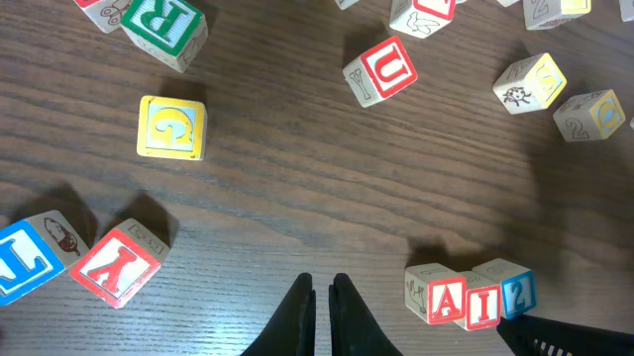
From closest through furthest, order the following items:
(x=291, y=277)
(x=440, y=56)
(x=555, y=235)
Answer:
1. (x=291, y=277)
2. (x=440, y=56)
3. (x=555, y=235)

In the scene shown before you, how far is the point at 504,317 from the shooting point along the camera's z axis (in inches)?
9.00

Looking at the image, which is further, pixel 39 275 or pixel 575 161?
pixel 575 161

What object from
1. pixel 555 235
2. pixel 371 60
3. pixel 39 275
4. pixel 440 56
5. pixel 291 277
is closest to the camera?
pixel 39 275

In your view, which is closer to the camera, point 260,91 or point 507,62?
point 260,91

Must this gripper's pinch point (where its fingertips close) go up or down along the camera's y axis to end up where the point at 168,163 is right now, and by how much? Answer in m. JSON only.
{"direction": "up", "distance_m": 0.042}

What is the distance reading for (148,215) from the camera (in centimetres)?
18.8

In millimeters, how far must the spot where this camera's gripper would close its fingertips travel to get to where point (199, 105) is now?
117

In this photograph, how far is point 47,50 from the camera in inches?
6.69

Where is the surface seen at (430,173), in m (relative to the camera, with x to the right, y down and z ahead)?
(0.083, -0.004, 0.240)

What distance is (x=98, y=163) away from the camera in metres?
0.179

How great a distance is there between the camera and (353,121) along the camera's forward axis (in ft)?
0.724

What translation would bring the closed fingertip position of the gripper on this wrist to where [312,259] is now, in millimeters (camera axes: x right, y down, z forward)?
(-4, 21, 122)

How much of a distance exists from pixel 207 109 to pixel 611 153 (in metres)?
0.353

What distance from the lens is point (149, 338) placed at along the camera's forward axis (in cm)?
19.1

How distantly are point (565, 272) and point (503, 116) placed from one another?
0.508 ft

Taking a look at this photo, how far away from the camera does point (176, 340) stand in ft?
0.640

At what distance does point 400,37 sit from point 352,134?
3.14 inches

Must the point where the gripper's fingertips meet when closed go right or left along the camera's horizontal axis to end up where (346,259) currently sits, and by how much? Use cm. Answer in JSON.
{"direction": "right", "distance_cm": 2.0}

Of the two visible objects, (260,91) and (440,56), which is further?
(440,56)

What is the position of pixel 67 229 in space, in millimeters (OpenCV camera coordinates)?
(-134, 27, 170)

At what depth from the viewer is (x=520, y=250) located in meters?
0.269

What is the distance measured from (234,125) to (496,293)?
21.2 cm

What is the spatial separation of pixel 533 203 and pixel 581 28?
0.520 ft

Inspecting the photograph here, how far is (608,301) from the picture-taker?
302 millimetres

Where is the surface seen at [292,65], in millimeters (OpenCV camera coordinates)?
(-17, -73, 207)

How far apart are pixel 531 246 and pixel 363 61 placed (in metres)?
0.217
